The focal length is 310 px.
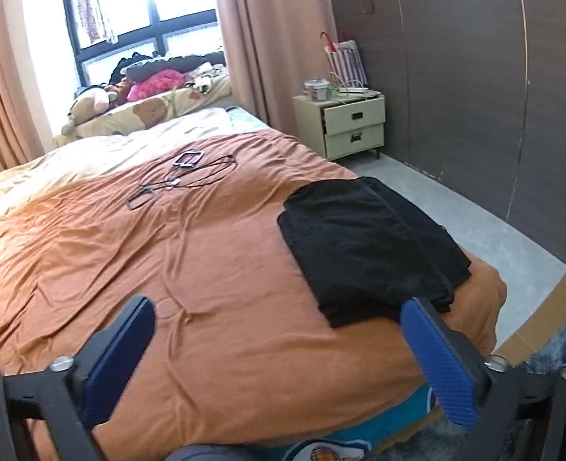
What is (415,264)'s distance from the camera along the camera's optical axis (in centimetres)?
40.9

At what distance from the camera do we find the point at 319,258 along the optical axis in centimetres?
45.6

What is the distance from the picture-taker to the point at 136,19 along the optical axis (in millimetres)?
1937

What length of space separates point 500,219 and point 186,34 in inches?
103.61

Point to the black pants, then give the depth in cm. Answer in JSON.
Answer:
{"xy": [369, 247], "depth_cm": 44.9}

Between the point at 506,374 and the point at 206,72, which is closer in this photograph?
the point at 506,374

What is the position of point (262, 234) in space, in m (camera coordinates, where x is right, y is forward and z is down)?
(-0.041, 0.617, 0.008)

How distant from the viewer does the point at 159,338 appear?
1.403 ft

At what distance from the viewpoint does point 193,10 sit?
2.066m

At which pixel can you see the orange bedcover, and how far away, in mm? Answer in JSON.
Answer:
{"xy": [133, 264], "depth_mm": 597}

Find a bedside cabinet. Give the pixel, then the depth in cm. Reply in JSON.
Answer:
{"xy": [349, 119], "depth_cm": 151.8}

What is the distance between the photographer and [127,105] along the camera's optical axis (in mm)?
1637

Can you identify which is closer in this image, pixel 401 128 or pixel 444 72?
pixel 444 72

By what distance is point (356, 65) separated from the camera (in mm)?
1590

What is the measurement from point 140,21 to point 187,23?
420 millimetres

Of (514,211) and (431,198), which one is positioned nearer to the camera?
(514,211)

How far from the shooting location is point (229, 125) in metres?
1.280

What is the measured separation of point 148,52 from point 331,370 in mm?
2711

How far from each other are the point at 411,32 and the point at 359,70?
46.8 cm

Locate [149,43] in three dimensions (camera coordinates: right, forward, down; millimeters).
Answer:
(-1132, 2088, -1565)
